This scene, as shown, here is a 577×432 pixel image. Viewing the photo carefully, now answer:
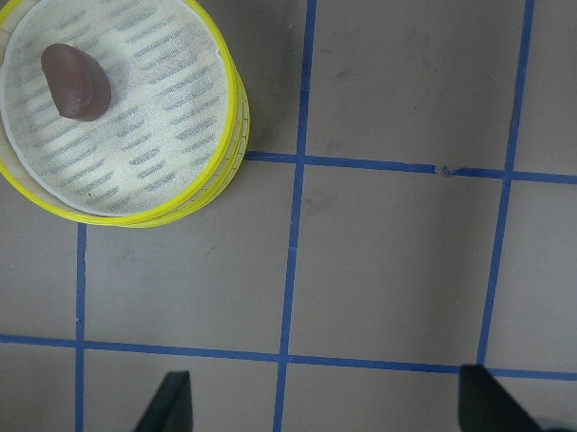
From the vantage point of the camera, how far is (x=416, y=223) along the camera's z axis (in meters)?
0.51

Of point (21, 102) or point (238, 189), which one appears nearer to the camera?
point (21, 102)

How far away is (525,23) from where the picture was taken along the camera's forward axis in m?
0.47

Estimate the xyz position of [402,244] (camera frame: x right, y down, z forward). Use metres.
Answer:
(0.133, 0.033, 0.511)

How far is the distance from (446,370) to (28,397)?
0.51m

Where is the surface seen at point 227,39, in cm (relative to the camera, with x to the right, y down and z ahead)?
(-6.6, -19.3, 47.8)

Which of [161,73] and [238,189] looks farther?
[238,189]

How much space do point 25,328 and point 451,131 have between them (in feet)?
1.80

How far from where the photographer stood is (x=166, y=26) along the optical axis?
39.5cm

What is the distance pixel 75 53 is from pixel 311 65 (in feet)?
0.77

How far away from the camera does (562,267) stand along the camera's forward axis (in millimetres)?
514

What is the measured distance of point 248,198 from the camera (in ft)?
1.65

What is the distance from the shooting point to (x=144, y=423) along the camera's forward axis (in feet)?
0.37

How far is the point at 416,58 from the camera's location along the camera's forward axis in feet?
1.58

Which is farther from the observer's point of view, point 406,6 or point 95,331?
point 95,331

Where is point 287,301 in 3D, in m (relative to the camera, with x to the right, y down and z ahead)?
(-0.001, 0.101, 0.521)

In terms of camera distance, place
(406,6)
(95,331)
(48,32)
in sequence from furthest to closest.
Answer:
1. (95,331)
2. (406,6)
3. (48,32)

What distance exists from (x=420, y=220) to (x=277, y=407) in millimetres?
286

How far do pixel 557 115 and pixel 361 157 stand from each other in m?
0.22

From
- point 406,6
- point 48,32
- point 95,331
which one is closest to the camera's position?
point 48,32

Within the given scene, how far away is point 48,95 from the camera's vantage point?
40.2cm

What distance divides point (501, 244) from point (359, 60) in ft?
0.88

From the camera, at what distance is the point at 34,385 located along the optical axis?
53.7cm
